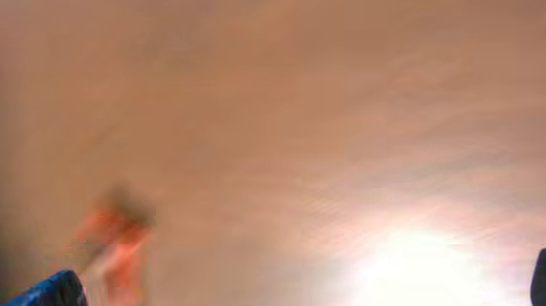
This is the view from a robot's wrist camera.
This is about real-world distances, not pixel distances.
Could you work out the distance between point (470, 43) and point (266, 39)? 4.8 inches.
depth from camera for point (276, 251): 12.0 inches.
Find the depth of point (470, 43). 8.8 inches.
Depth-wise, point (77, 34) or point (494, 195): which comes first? Point (494, 195).
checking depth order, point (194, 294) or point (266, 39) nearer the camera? Point (266, 39).
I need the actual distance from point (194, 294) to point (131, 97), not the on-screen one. 6.3 inches.
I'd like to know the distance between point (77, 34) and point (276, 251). 9.1 inches.
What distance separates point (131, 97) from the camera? 13.3 inches.
